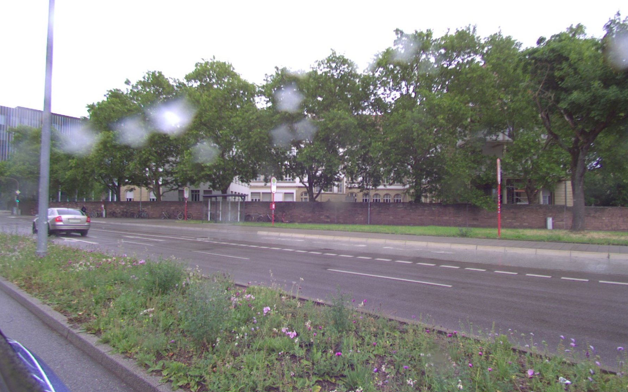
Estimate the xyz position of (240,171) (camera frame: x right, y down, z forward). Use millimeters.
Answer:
(-7762, -2545, 36738)

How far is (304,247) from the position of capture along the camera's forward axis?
1496 centimetres

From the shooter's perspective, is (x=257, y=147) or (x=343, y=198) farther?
(x=343, y=198)

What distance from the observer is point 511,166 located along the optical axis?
30.5 metres

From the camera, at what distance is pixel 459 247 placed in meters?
14.0

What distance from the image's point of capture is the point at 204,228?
87.8ft

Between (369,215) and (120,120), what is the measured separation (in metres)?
29.4

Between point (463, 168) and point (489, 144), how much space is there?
1588cm

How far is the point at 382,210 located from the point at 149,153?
81.1 ft

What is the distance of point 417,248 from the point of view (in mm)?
14891

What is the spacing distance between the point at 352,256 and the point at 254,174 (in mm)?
33509

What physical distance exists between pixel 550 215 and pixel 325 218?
21.9m

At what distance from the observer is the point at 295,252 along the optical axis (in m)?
13.1

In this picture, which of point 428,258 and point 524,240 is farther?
point 524,240

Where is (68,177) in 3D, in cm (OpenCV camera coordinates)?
(-2781, -200, 3970)

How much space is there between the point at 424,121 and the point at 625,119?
13606 millimetres

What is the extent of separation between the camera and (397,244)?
15.7 metres

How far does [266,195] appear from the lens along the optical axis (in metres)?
70.5

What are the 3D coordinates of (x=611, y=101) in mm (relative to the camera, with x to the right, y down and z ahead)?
(12893, -3984, 15032)

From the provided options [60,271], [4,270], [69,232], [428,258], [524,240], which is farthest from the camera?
[69,232]

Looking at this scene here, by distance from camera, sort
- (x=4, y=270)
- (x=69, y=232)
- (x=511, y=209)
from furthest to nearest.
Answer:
(x=511, y=209), (x=69, y=232), (x=4, y=270)

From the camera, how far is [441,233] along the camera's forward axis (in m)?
17.9
